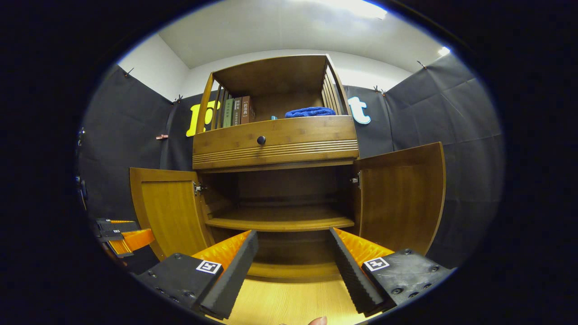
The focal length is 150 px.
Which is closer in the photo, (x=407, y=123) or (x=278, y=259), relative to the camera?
(x=278, y=259)

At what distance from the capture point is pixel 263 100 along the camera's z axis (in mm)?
893

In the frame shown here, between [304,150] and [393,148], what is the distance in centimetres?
108.8

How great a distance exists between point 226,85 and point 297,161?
70.4 centimetres

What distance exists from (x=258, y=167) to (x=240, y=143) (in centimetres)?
10.7

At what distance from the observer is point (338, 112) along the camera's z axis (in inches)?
22.74

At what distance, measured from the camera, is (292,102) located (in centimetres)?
89.2

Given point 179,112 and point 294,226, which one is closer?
point 294,226

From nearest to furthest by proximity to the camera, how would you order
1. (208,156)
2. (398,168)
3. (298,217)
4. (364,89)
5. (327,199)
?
(398,168)
(208,156)
(298,217)
(327,199)
(364,89)

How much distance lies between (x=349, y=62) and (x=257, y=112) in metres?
1.394

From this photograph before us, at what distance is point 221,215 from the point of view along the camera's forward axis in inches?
23.72

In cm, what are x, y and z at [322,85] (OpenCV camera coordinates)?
(21.2, -58.9, 79.8)

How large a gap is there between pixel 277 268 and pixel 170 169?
1.046 metres

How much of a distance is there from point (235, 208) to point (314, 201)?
481 millimetres

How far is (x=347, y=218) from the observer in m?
0.489

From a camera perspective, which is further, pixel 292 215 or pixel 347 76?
pixel 347 76

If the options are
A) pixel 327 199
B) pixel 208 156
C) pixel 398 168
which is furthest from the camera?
pixel 327 199

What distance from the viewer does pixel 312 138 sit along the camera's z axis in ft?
1.418

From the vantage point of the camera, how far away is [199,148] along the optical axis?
1.459 ft

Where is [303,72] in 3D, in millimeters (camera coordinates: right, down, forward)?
(77, -592, 659)

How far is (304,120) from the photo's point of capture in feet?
1.455

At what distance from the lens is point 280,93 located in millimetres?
882

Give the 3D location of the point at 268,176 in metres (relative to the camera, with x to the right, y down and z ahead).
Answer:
(-0.133, 0.073, 0.889)
